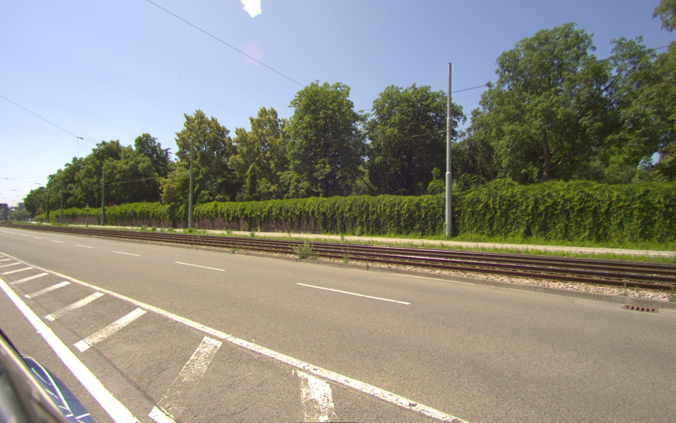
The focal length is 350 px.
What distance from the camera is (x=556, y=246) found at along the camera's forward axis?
1695 centimetres

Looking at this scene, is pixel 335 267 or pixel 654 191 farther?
pixel 654 191

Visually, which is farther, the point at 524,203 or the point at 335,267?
the point at 524,203

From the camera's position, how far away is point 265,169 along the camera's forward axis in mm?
46868

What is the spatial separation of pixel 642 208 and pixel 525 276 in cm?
1097

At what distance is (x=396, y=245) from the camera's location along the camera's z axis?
18.5 meters

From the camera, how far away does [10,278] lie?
8853 millimetres

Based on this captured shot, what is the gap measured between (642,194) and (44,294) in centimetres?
2135

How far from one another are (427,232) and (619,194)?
9.64 meters

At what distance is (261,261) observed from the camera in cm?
1256

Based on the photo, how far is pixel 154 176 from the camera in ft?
217

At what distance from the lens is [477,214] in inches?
797

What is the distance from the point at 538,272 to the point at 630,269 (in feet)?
8.35

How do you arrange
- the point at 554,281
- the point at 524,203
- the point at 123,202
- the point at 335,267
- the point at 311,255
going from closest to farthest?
the point at 554,281, the point at 335,267, the point at 311,255, the point at 524,203, the point at 123,202

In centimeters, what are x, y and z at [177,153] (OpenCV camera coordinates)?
(-2059, -728, 4650)

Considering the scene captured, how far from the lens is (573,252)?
1333 centimetres

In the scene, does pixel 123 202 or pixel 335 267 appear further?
pixel 123 202

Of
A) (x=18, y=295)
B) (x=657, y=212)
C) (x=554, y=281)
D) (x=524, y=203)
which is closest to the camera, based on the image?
(x=18, y=295)

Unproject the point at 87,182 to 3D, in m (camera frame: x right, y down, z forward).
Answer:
(-47.63, -5.31, 68.14)

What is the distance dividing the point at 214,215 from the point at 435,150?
78.7ft

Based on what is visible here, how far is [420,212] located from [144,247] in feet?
53.7

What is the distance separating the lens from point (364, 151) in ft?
107

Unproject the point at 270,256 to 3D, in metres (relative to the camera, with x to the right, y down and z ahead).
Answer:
(-2.50, 1.78, 14.05)
